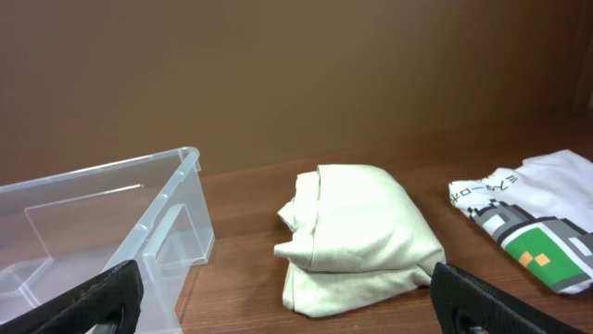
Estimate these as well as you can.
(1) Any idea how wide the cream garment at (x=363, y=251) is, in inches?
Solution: 6.1 inches.
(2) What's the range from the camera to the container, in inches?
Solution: 17.8 inches.
